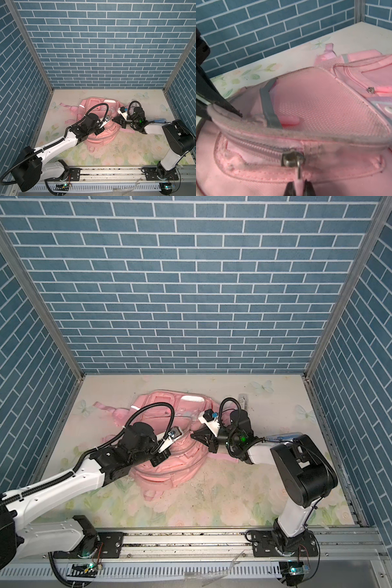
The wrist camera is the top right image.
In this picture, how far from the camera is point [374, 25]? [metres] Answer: 0.635 metres
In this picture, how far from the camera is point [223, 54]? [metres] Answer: 0.633 metres
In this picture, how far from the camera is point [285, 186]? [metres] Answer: 0.092 metres
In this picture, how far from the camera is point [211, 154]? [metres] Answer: 0.124 metres
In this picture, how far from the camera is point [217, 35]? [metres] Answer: 0.591 metres
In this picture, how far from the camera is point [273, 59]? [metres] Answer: 0.586 metres
